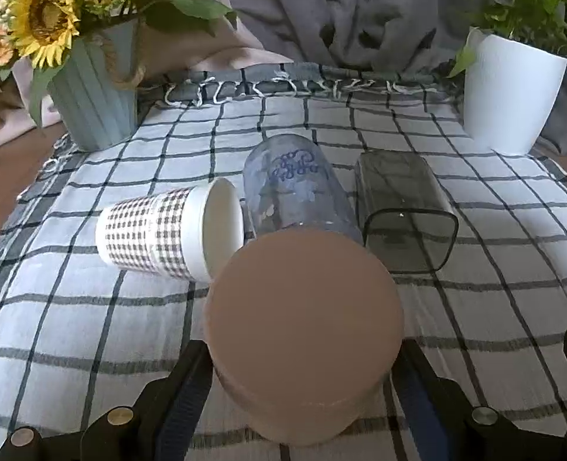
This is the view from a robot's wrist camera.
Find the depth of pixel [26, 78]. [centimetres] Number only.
49.3
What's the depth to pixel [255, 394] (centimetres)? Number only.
8.4
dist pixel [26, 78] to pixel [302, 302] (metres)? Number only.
0.690
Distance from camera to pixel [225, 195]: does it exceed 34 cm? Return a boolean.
false
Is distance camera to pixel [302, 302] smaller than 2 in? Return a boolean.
false
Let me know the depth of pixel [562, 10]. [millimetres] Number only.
337
